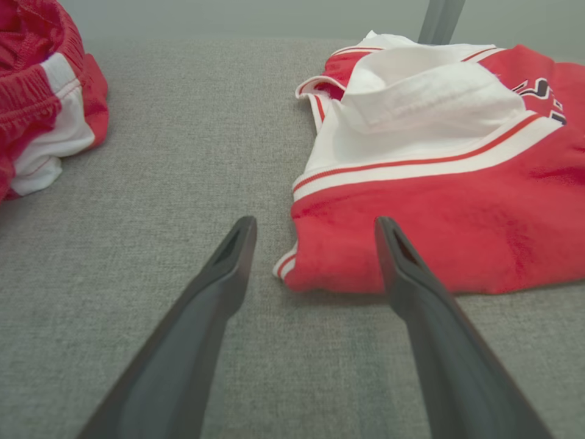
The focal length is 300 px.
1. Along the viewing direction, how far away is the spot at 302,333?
0.117 metres
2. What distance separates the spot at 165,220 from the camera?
0.146 metres
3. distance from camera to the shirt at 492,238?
0.130 metres
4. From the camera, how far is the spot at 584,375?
0.109 metres
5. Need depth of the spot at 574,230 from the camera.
0.130 metres
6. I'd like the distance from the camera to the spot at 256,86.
0.229 metres
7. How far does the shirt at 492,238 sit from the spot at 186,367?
0.133 metres
